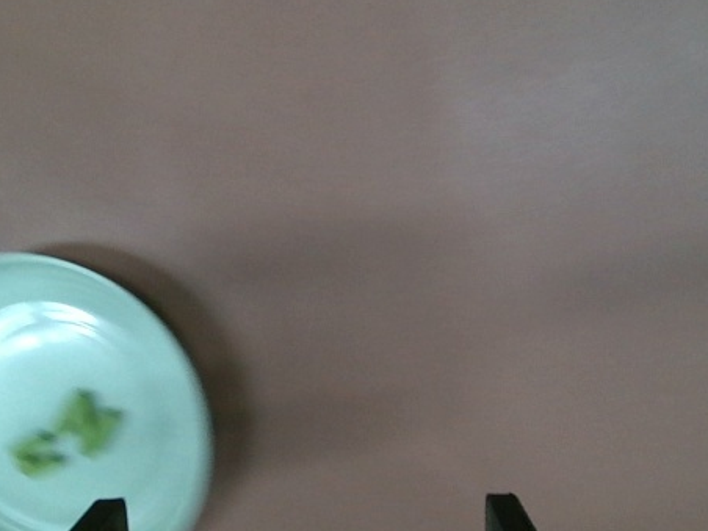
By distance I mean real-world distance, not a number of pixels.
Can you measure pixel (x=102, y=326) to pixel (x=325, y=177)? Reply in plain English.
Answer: My estimate is 15.3 cm.
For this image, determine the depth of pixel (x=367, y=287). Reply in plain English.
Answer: 33.2 cm or so.
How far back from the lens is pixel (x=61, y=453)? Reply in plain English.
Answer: 35.6 cm from the camera.
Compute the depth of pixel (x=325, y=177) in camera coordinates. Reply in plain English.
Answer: It's 32.7 cm away.
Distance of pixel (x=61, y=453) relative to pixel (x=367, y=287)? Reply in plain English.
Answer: Around 21.0 cm.
